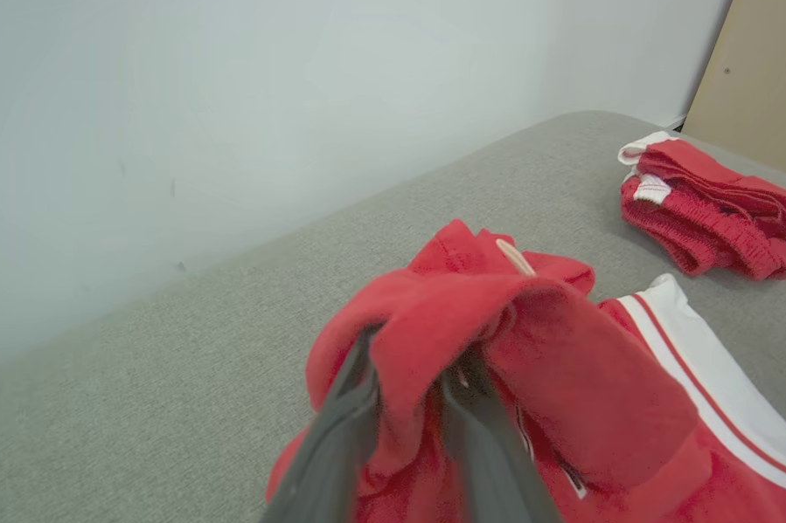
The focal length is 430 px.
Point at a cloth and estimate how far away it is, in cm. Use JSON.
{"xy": [719, 216], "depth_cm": 29.1}
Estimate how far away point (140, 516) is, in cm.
19.2
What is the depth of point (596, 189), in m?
0.40
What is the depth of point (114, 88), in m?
0.36
